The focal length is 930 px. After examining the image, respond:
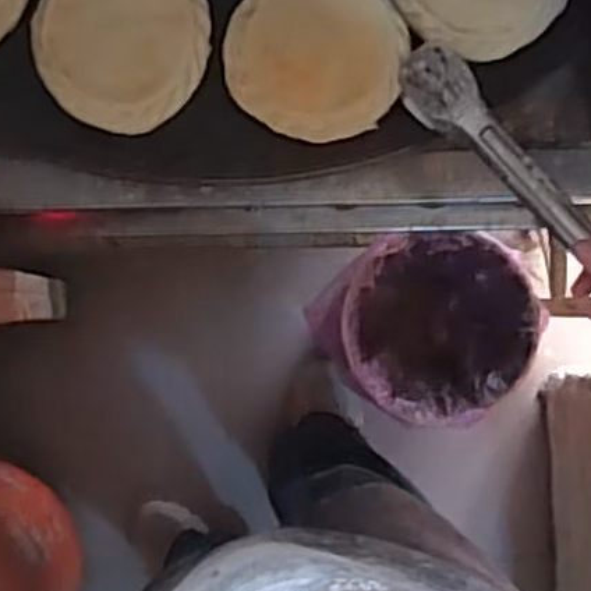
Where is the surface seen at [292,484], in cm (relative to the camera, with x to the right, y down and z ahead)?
(-0.4, 22.9, 111.5)

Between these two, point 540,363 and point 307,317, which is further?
point 540,363

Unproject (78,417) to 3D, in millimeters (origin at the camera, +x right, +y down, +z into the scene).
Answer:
(-310, 174, 1304)

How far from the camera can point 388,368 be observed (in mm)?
1212

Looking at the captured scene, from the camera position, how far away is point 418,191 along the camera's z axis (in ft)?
2.795

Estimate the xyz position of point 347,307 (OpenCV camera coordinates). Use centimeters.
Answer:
(6.3, 1.5, 112.8)

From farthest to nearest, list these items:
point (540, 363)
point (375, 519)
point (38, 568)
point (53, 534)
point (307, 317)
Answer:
point (540, 363) → point (307, 317) → point (53, 534) → point (38, 568) → point (375, 519)

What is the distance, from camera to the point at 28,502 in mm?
1097

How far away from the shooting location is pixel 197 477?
1327 mm

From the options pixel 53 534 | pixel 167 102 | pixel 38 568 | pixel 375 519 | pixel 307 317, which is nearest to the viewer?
pixel 167 102

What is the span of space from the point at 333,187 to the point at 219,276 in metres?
0.569

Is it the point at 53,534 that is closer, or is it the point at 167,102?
the point at 167,102

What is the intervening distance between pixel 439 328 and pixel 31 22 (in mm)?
759

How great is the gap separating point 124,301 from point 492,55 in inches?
29.20

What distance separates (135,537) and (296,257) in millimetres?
458

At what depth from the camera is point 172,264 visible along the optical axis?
1328 mm

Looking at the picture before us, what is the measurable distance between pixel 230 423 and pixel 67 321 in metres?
0.276

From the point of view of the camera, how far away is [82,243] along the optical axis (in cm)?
128.5

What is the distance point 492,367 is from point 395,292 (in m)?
0.206

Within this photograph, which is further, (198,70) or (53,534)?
(53,534)

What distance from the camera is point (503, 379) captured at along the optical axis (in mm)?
1152

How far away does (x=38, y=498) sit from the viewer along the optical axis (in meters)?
1.132

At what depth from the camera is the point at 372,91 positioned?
0.703 meters
